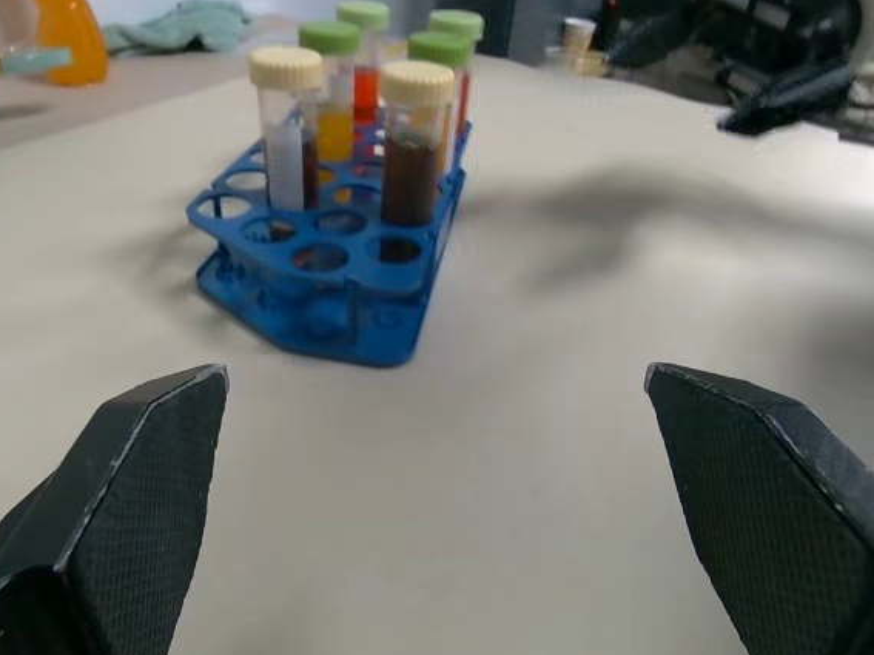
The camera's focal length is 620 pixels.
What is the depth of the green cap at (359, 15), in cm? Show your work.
Real size ≈ 3.2 cm
Endpoints: (338, 15), (389, 15)
Apparent size = 389 − 338 = 51 px
Depth = focal length × real size / apparent size = 620 × 3.2 / 51 = 38.9 cm
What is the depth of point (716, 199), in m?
0.456
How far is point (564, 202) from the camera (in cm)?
43.5
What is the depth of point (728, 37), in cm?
31.1
